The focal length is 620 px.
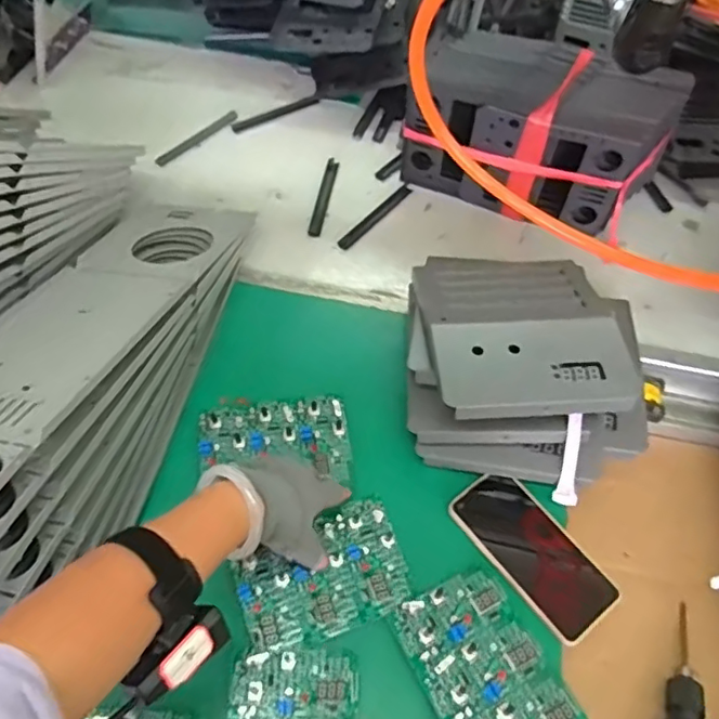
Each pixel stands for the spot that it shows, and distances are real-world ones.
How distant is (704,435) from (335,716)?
1.641 feet

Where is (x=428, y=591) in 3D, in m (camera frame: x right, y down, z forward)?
(0.061, 0.206, 0.548)

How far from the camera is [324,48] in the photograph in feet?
2.966

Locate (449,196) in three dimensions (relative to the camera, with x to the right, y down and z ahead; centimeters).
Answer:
(12.4, -22.3, 84.6)

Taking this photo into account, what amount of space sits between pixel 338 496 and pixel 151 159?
562mm

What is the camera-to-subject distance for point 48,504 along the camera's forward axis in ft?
1.478

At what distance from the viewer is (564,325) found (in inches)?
23.13

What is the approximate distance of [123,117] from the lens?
0.903 meters

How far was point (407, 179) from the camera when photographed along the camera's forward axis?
33.88 inches

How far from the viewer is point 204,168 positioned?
0.870 m

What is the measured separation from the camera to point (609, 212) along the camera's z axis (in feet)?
2.551

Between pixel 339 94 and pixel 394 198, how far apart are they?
219 mm

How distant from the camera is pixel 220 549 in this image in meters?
0.426

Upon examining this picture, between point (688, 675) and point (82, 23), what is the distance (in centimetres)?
121.9

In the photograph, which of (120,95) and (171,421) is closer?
(171,421)

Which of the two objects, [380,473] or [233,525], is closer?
[233,525]

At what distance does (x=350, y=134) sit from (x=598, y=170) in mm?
365

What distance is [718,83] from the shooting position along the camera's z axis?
36.10 inches

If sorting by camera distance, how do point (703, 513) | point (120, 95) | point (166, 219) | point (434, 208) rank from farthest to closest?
point (120, 95) > point (434, 208) > point (166, 219) > point (703, 513)

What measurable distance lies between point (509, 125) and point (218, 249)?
37.0cm

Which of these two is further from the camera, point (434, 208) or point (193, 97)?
point (193, 97)

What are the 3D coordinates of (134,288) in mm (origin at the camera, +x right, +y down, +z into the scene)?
(-215, -68, 593)

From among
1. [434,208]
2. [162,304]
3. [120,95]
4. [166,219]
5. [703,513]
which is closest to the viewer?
[162,304]
